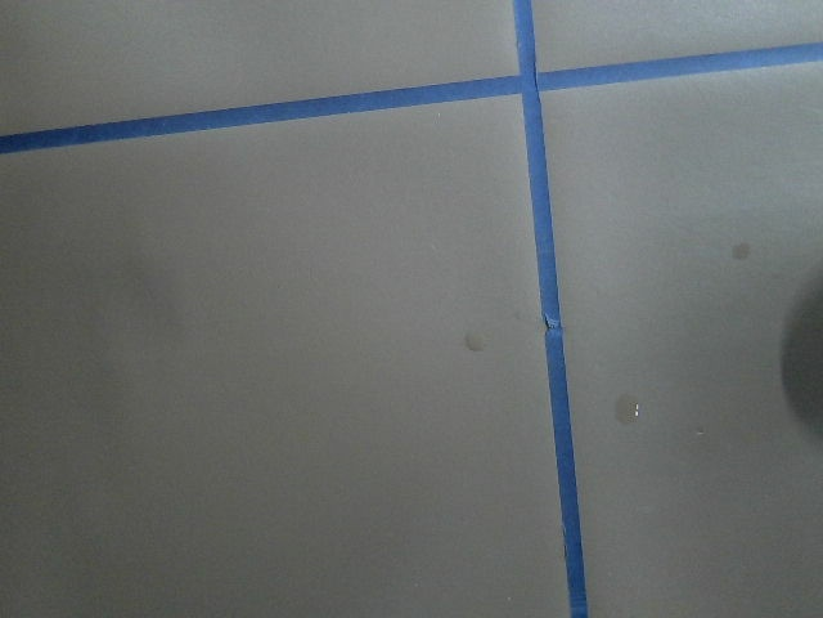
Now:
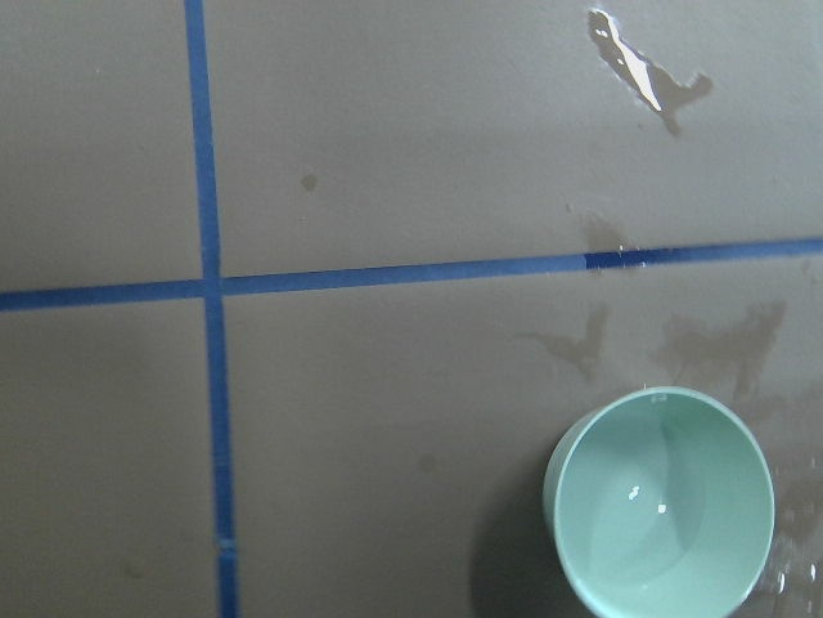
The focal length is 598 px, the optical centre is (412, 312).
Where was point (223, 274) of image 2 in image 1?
[539, 69]
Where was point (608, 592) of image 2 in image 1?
out of view
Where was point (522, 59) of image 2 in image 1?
out of view
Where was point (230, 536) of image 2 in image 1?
[556, 317]
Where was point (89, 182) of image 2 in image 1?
out of view
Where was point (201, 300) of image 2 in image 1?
[519, 96]
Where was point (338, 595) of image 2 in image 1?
[656, 373]
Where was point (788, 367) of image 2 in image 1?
out of view
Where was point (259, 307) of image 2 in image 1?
[575, 100]
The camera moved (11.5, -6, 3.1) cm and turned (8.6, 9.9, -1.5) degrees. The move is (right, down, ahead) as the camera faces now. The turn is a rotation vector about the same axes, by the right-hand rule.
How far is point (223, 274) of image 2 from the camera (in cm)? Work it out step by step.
In image 1: (539, 69)
Lens distortion: small
With the camera's turn undone = (539, 69) rotated by (-8.6, -9.9, 1.5) degrees = (435, 174)
Shift in x = 435 − 223 = 212 px
Pixels from centre = 435 − 412 = 23 px
Depth = (focal length × move right − pixels from centre × move ahead) / shift = (598 × 11.5 − 23 × 3.1) / 212 = (6877 − 71.3) / 212 = 6805.7 / 212 = 32.1 cm
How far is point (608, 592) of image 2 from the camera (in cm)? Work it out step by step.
In image 1: out of view, so can't triangulate
Depth by eye ≈ 32.6 cm
